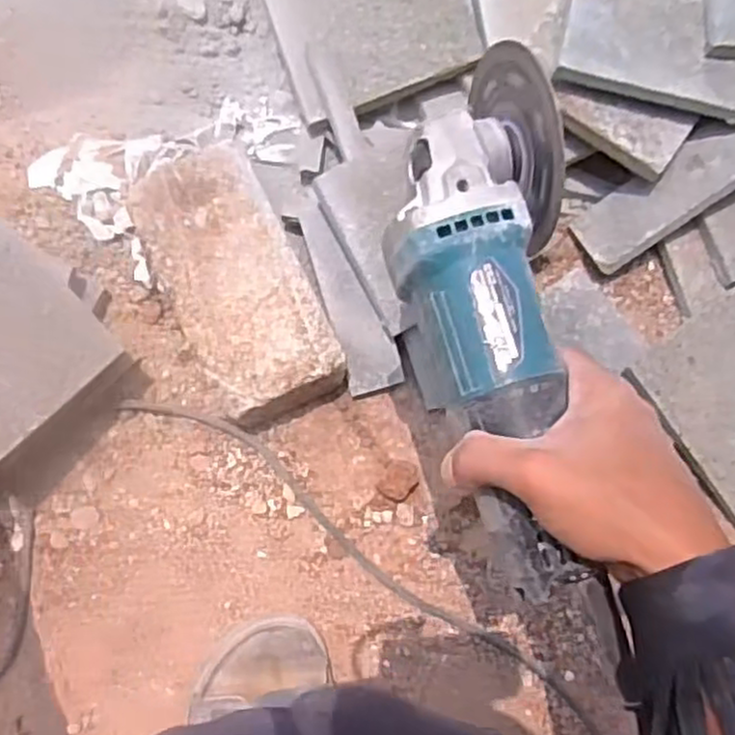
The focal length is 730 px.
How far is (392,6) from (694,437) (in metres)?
0.41

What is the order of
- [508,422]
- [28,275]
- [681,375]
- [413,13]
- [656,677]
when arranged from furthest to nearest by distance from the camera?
[413,13]
[681,375]
[28,275]
[508,422]
[656,677]

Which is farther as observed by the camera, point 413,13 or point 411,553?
point 413,13

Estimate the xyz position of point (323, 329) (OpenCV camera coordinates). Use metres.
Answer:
(-0.036, -0.023, 0.555)

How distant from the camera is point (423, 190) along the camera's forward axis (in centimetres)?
38.2

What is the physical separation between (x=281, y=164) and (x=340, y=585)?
13.71 inches

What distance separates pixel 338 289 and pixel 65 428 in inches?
9.85

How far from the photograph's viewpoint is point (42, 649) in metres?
0.54

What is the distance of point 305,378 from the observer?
546 millimetres

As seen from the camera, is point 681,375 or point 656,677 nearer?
point 656,677

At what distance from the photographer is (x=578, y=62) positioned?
0.58 meters

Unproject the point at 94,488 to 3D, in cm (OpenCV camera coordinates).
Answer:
(-22.6, 10.1, 56.8)

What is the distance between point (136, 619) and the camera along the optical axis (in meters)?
0.54

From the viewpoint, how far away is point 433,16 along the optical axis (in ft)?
2.07

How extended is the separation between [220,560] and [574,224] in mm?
396

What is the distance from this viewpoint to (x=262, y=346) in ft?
1.80

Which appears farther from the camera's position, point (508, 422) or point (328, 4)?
point (328, 4)

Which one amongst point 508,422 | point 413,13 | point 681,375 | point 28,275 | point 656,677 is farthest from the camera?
point 413,13

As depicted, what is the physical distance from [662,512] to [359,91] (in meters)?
0.43

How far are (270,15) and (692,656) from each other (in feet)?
1.84

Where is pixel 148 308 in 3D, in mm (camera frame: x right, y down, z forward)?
(-185, -45, 604)

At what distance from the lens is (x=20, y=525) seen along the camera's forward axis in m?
0.56

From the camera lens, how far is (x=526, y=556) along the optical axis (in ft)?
1.13
